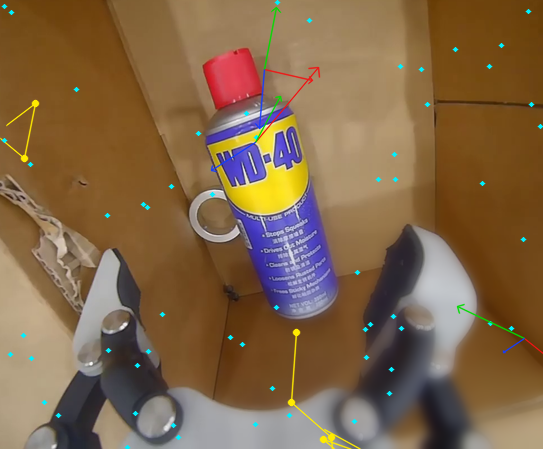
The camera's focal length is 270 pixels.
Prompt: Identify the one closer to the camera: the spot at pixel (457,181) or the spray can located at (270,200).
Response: The spray can located at (270,200)

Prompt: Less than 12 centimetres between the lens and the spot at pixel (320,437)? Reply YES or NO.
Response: YES

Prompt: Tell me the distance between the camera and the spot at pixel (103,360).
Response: 7.2 centimetres

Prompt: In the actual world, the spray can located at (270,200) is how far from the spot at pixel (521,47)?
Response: 15.5 centimetres

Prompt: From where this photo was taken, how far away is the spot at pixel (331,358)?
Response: 20.5 centimetres

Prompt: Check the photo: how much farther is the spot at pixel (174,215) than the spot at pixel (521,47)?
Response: 9.0 centimetres

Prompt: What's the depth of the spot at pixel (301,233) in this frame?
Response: 18.8 centimetres

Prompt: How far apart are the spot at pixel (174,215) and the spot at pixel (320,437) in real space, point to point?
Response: 19.1 centimetres

